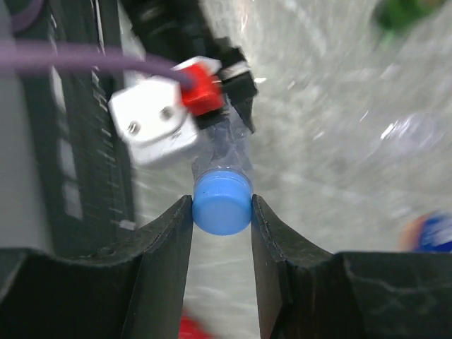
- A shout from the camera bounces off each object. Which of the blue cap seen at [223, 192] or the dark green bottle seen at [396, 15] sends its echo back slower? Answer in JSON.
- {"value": "the dark green bottle"}
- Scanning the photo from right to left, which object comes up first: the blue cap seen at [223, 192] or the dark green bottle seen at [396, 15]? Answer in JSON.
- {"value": "the dark green bottle"}
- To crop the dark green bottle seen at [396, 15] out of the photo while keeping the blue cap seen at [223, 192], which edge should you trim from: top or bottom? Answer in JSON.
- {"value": "top"}
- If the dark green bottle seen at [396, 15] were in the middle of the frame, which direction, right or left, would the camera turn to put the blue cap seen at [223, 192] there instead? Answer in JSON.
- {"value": "left"}
